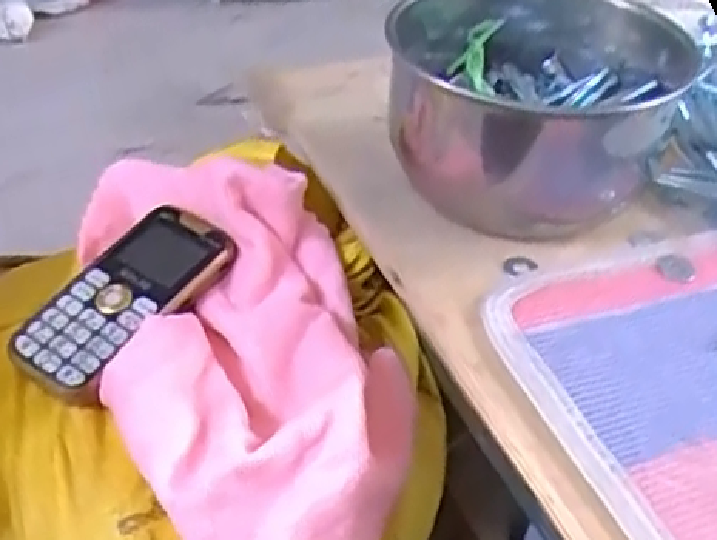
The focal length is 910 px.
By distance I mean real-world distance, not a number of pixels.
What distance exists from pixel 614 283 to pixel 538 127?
92 mm

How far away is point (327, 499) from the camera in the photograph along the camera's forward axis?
16.22 inches

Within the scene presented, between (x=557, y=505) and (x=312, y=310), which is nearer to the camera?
(x=557, y=505)

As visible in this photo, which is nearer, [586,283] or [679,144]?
[586,283]

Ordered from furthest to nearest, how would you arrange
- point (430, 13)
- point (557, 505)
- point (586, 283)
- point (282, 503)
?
point (430, 13)
point (586, 283)
point (282, 503)
point (557, 505)

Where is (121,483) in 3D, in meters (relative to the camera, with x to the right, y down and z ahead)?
(-0.114, 0.103, 0.439)

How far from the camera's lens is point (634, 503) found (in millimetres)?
359

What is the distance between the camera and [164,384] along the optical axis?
0.467 m

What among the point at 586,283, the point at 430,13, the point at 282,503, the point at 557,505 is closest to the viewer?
the point at 557,505

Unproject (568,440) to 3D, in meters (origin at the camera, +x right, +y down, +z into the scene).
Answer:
(0.089, 0.072, 0.384)

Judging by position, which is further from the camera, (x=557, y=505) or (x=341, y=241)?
(x=341, y=241)

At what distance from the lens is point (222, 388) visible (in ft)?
1.504

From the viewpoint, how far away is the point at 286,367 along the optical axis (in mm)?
481

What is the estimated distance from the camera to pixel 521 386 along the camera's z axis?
0.407 m

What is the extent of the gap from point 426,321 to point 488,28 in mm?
213

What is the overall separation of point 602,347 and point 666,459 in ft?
0.232

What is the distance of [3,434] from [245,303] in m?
0.143

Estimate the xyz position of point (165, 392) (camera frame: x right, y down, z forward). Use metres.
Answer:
(-0.098, 0.062, 0.464)

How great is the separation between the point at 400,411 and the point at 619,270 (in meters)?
0.139

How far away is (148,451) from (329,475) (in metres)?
0.093

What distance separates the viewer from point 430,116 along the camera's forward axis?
50.2 cm

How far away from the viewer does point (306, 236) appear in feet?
1.772

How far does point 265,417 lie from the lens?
0.465 metres
